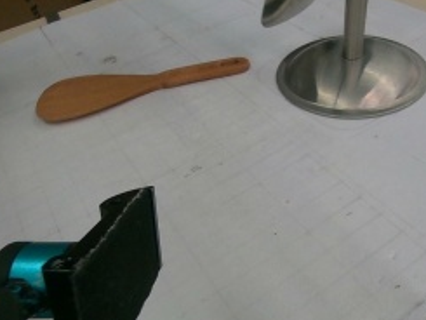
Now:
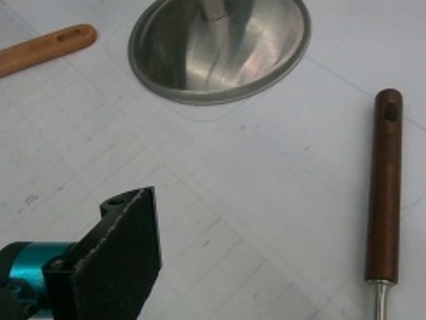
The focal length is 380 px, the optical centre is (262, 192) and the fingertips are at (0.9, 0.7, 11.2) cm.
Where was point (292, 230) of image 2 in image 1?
out of view
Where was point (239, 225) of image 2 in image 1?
[377, 203]
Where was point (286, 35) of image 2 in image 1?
[407, 77]
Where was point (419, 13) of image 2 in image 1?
out of view
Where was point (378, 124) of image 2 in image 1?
out of view
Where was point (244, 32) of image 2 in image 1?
[363, 71]
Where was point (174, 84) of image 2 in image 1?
[317, 101]
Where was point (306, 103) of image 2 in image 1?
out of view
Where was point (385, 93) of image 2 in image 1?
out of view
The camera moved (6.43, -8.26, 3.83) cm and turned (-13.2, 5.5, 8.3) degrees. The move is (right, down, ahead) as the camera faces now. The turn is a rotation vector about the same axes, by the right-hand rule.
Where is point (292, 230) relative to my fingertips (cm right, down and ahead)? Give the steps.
Match in image 1: out of view, so can't triangulate
Depth by eye ≈ 22.0 cm
Right of the camera = (x - centre x) * depth / focal length = (292 - 262) * 22.0 / 380 = 1.7 cm
Down from the camera = (y - centre y) * depth / focal length = (230 - 192) * 22.0 / 380 = 2.2 cm
Offset = (right, down, depth) - fingertips = (1.7, 2.2, 22.0) - (0.9, 0.7, 11.2) = (0.8, 1.5, 10.8) cm
Between the fingers? no
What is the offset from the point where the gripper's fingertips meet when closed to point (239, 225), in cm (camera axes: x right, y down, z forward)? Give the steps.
Match in image 1: (377, 203)
Lens distortion: small
Without the rotation = (377, 203) rotated by (13.2, -5.5, -8.3) degrees = (334, 101)
Parallax in y = 101 - 225 = -124 px
Pixels from centre = 101 - 192 = -91 px
Depth = (focal length * move down - pixels from centre * move ahead) / parallax = (380 * (-8.26) - (-91) * 3.83) / (-124) = (-3138.8 - (-348.53)) / (-124) = -2790.27 / (-124) = 22.5 cm
Right of the camera = (x - centre x) * depth / focal length = (239 - 262) * 22.5 / 380 = -1.4 cm
Down from the camera = (y - centre y) * depth / focal length = (225 - 192) * 22.5 / 380 = 2.0 cm
Offset = (right, down, depth) - fingertips = (-1.4, 2.0, 22.5) - (0.9, 0.7, 11.2) = (-2.3, 1.3, 11.3) cm
Between the fingers? no
